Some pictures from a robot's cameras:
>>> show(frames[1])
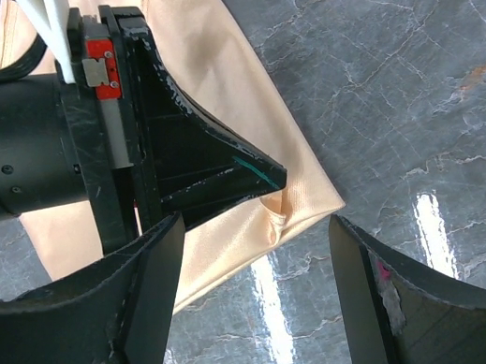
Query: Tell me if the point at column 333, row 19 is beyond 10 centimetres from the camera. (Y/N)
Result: Y
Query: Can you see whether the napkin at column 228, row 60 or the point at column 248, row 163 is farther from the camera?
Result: the napkin at column 228, row 60
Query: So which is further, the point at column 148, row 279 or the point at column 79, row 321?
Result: the point at column 148, row 279
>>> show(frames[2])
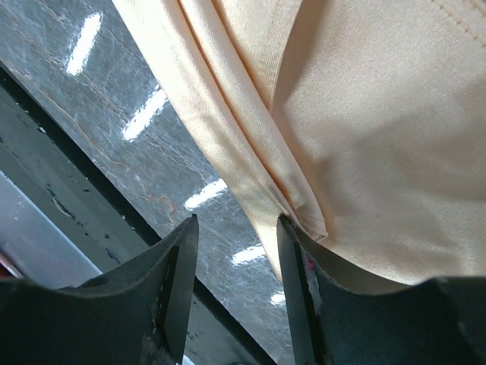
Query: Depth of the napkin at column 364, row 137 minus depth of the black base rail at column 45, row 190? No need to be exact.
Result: -16 centimetres
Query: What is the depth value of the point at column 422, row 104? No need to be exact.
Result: 10 centimetres
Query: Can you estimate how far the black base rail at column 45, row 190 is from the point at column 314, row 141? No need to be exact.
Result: 26 centimetres
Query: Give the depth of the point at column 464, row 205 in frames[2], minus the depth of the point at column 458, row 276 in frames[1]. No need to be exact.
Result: -10 centimetres
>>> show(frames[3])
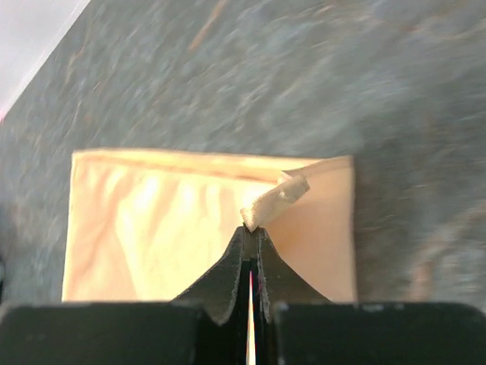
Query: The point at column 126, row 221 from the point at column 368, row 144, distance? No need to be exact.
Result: 26 centimetres
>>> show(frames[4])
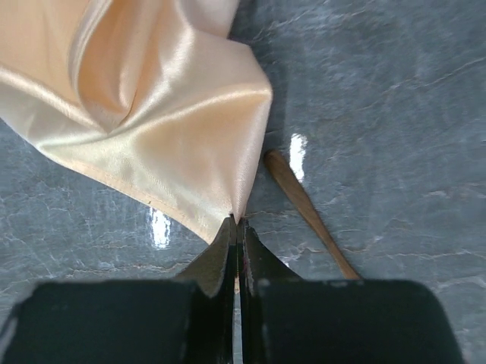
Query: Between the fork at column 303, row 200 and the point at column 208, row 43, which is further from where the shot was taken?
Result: the fork at column 303, row 200
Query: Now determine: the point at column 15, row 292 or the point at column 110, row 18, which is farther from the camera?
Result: the point at column 15, row 292
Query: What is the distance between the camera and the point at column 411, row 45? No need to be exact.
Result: 15 centimetres
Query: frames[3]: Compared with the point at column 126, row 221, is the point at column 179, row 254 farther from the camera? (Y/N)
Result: N
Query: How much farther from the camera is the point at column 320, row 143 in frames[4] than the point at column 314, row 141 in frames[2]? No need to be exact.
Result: 4 centimetres
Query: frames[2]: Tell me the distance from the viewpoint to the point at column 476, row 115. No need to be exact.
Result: 10 centimetres
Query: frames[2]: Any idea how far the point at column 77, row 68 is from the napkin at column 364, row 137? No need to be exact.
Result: 16 centimetres
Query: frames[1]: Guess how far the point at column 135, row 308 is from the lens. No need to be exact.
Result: 9 centimetres
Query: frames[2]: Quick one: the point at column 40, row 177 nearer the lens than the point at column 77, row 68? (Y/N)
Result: N
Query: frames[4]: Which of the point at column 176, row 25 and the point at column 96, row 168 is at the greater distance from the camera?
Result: the point at column 96, row 168
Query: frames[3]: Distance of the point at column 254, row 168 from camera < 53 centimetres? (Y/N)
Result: Y
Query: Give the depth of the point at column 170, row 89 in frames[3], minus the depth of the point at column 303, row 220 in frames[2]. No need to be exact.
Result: 20 centimetres
